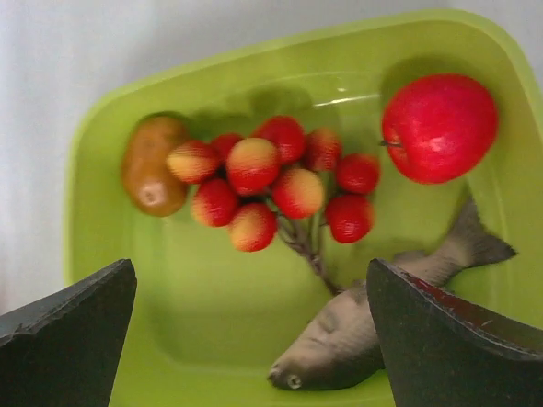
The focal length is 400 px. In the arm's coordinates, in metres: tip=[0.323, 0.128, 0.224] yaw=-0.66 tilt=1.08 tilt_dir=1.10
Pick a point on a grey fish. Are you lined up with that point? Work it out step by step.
Grey fish: at (330, 358)
Going straight down, the gripper lands at: (328, 279)
Error right in the picture ≈ 0.005 m
Error up in the picture ≈ -0.059 m
Picture right, in the arm's axes = (cos(yaw), sin(yaw)) = (cos(-0.66), sin(-0.66)) = (0.790, -0.613)
Picture up, in the arm's axes = (-sin(yaw), cos(yaw)) = (0.613, 0.790)
Move = error right × picture right + error up × picture up = 0.005 × (0.790, -0.613) + (-0.059) × (0.613, 0.790) = (-0.032, -0.050) m
Target = tip + move = (0.323, 0.128) + (-0.032, -0.050) = (0.291, 0.078) m
Length of the move = √((-0.032)² + (-0.050)²) = 0.059 m
Lined up (within 0.02 m)? 0.059 ≥ 0.02, so no
